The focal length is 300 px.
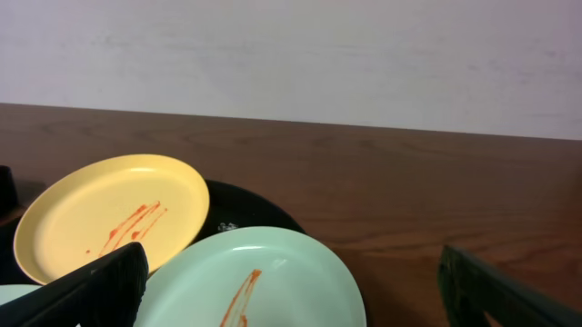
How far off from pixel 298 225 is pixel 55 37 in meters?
0.587

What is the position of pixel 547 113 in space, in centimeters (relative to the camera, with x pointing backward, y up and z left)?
(-55.5, 9.2, -49.3)

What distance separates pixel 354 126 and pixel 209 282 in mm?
438

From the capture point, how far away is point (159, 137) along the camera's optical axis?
0.536 metres

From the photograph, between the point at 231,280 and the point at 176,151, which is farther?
the point at 176,151

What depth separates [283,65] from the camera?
54.2cm

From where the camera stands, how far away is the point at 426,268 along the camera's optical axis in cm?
30.0

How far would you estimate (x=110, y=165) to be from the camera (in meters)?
0.373

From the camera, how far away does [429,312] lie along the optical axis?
25.9 centimetres

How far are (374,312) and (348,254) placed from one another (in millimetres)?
66

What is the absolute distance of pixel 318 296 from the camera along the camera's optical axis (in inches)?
9.85

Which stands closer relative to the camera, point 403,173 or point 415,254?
point 415,254

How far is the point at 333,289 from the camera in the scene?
0.814ft

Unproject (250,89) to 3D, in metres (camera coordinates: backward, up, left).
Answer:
(-0.569, 0.140, 0.073)

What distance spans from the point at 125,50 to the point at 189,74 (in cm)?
12.7

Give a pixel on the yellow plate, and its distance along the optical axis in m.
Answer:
(110, 213), 0.331 m

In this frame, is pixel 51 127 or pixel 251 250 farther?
pixel 51 127

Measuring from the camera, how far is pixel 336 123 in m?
0.601
